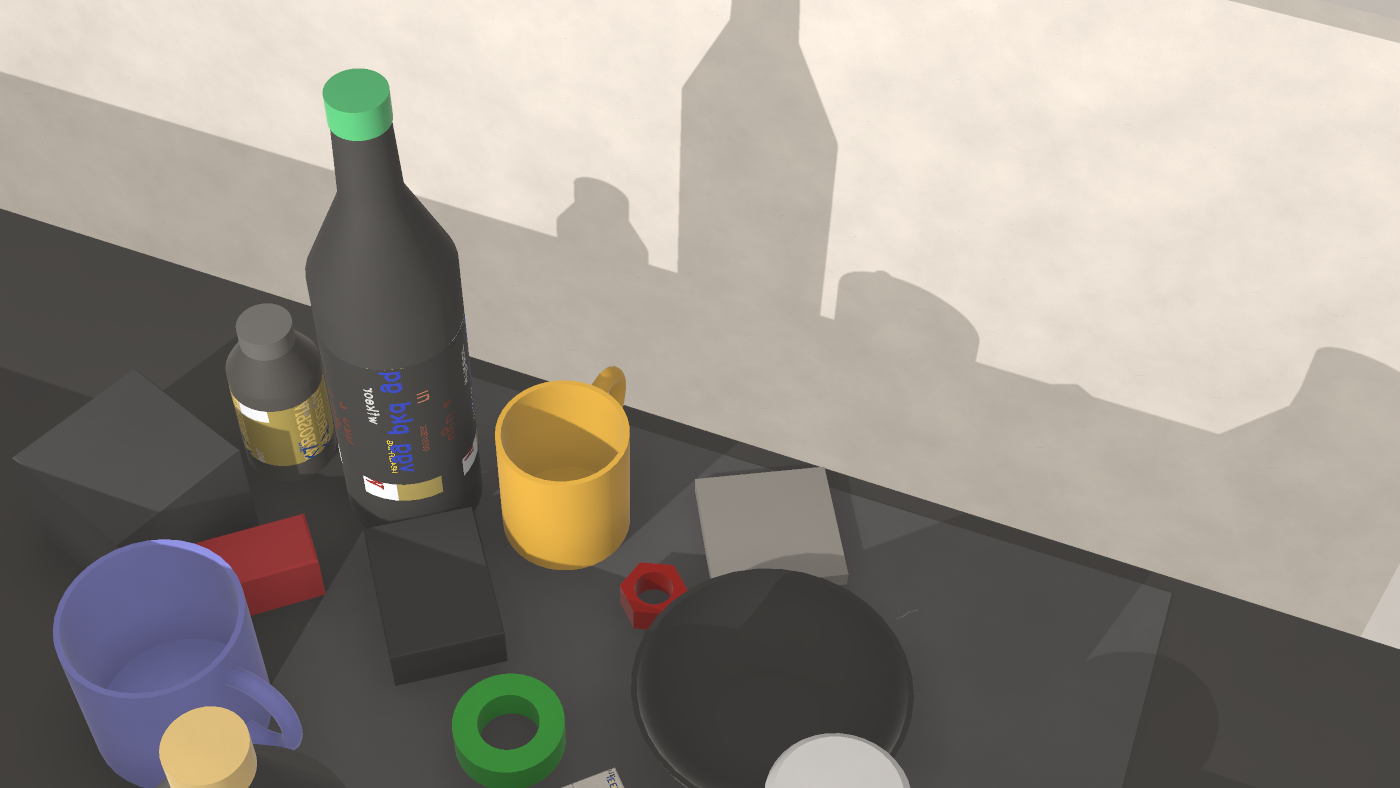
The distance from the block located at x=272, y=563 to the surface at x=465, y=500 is 11.3 cm.
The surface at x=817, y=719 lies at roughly 101.0 cm from the camera.
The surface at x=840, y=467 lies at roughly 154.3 cm from the camera.
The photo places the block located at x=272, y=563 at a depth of 102.8 cm.
